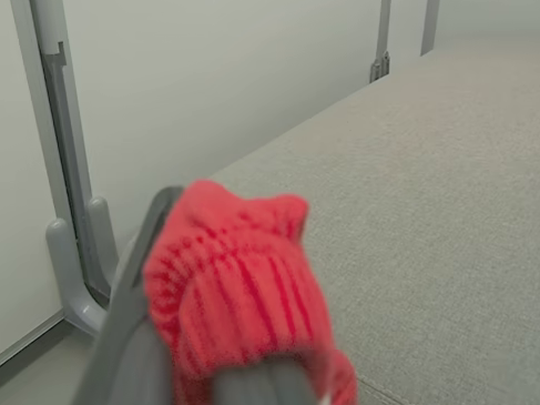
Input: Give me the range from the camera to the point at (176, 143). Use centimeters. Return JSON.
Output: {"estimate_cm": 96.1}
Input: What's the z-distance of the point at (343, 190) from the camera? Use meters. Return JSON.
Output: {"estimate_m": 0.609}
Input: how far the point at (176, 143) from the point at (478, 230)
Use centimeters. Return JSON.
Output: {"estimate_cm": 57.0}
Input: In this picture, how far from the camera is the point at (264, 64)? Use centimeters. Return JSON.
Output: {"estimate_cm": 110.1}
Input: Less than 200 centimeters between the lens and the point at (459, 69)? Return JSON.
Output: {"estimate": true}
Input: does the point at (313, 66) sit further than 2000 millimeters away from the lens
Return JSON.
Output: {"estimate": false}
